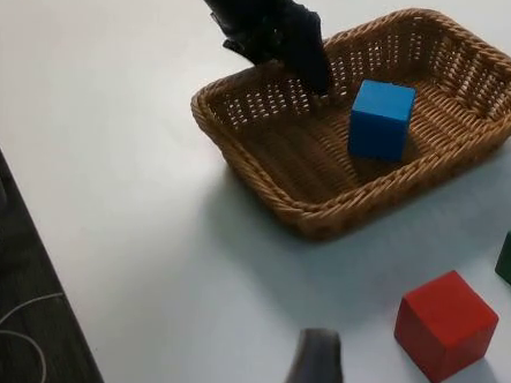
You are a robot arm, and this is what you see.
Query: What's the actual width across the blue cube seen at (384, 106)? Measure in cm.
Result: 5 cm
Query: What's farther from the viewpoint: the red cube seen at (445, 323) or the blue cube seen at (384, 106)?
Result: The blue cube
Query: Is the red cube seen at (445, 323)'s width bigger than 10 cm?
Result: No
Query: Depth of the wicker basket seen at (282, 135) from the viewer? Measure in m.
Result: 0.68 m
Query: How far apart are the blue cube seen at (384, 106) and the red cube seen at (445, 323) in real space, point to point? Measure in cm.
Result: 22 cm
